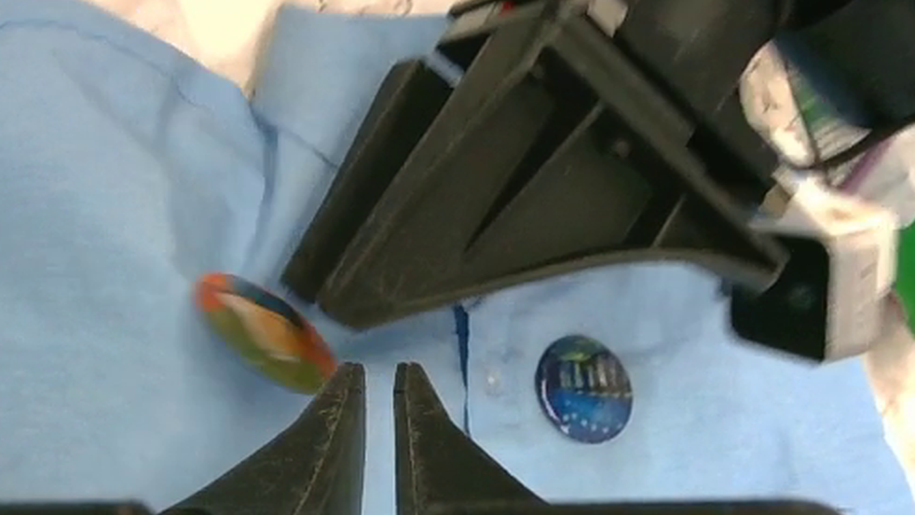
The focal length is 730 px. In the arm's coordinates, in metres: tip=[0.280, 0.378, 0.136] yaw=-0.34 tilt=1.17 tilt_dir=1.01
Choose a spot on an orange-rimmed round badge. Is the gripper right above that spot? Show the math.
Orange-rimmed round badge: at (248, 318)
Where the gripper would land: (251, 415)
Error right in the image ~ -0.008 m
Error up in the image ~ 0.027 m
Image right, in the arm's axes = (cos(yaw), sin(yaw)) = (cos(-0.34), sin(-0.34)) = (0.943, -0.333)
Image up, in the arm's axes = (-sin(yaw), cos(yaw)) = (0.333, 0.943)
Move = error right * image right + error up * image up = -0.008 * (0.943, -0.333) + 0.027 * (0.333, 0.943) = (0.001, 0.028) m
Target = tip + move = (0.280, 0.378) + (0.001, 0.028) = (0.281, 0.406) m
Distance to move = sqrt(0.001**2 + 0.028**2) = 0.028 m
Lined up (within 0.02 m)? 0.028 >= 0.02, so no
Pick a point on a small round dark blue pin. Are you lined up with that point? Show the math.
Small round dark blue pin: at (584, 385)
Where the gripper would land: (251, 415)
Error right in the image ~ 0.128 m
Error up in the image ~ 0.013 m
Image right, in the arm's axes = (cos(yaw), sin(yaw)) = (cos(-0.34), sin(-0.34)) = (0.943, -0.333)
Image up, in the arm's axes = (-sin(yaw), cos(yaw)) = (0.333, 0.943)
Move = error right * image right + error up * image up = 0.128 * (0.943, -0.333) + 0.013 * (0.333, 0.943) = (0.125, -0.030) m
Target = tip + move = (0.280, 0.378) + (0.125, -0.030) = (0.405, 0.348) m
Distance to move = sqrt(0.125**2 + (-0.030)**2) = 0.129 m
Lined up (within 0.02 m)? 0.129 >= 0.02, so no
